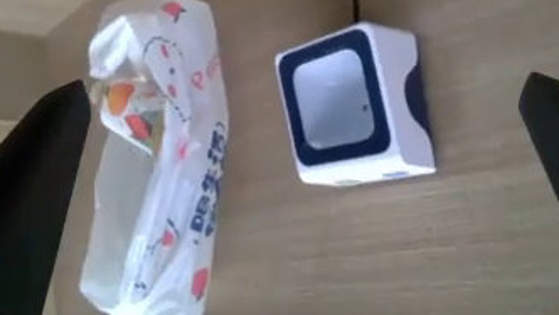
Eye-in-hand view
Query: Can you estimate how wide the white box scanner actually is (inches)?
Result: 4.1 inches.
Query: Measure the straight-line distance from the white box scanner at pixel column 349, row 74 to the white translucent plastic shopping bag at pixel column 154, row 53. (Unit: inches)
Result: 7.3 inches.
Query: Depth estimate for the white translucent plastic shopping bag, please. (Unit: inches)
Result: 19.2 inches.
